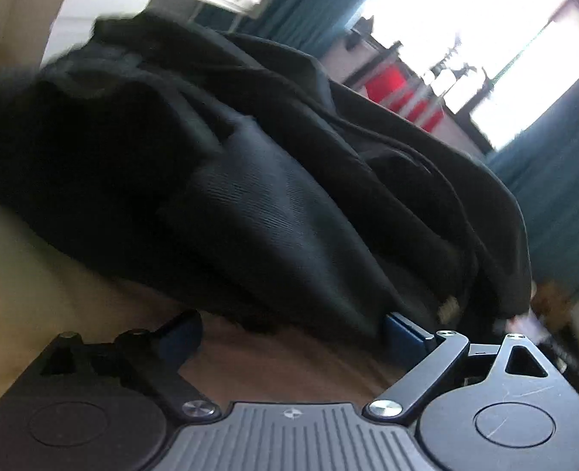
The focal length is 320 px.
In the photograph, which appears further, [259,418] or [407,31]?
[407,31]

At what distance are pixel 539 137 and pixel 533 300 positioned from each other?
942 mm

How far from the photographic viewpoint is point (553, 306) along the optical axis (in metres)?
1.378

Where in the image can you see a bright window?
(481, 26)

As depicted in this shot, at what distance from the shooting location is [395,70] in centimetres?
122.2

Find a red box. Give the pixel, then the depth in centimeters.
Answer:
(392,85), 121.7 centimeters

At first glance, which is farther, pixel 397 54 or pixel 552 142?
pixel 552 142

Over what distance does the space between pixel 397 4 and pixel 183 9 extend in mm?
1300

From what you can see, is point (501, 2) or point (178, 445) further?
point (501, 2)

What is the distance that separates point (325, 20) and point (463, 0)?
2.949 ft

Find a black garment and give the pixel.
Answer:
(273, 180)

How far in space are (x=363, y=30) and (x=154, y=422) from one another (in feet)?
6.648

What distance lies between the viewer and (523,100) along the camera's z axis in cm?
145.2

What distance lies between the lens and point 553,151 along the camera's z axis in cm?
130.3

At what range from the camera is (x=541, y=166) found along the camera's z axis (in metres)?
1.368

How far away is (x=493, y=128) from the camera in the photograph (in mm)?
1603

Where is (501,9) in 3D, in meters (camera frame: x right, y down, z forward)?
(1.295, -1.398, 1.266)

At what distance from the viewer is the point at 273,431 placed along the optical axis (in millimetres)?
55

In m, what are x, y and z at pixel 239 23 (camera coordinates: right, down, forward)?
(-0.297, -1.251, 1.582)

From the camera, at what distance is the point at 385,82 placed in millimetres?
1230
